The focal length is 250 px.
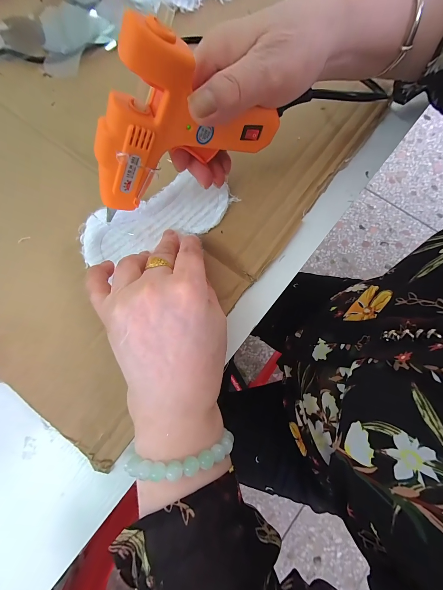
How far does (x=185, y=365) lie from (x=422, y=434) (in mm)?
137

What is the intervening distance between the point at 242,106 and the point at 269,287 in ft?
0.45

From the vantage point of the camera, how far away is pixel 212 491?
14.8 cm

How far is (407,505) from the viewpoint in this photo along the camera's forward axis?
5.41 inches

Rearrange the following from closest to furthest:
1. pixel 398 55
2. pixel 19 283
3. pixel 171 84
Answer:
pixel 171 84
pixel 398 55
pixel 19 283

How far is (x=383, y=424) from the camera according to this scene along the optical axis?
154 mm

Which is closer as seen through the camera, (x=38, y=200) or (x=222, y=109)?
(x=222, y=109)

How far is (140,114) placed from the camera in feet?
0.48

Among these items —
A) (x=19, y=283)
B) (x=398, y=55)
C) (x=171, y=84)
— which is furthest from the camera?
(x=19, y=283)

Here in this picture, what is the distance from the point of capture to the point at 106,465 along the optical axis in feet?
0.62

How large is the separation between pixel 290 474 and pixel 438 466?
30.9 centimetres

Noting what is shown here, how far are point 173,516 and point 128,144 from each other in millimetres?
219

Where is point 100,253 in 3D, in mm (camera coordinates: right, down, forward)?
(-108, -37, 222)

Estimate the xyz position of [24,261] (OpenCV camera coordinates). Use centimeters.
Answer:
(-18.5, -3.2, 23.4)

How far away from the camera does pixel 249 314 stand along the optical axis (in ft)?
0.74

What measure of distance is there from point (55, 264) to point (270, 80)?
0.749 ft

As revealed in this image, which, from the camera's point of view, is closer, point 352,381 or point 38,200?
point 352,381

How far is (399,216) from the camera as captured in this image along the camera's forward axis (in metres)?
1.12

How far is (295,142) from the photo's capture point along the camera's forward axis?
0.835 feet

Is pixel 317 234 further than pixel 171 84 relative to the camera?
Yes

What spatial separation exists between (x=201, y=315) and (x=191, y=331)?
12 mm

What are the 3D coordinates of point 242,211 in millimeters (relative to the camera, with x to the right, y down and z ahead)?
(20, -79, 236)

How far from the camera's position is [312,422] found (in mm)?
276
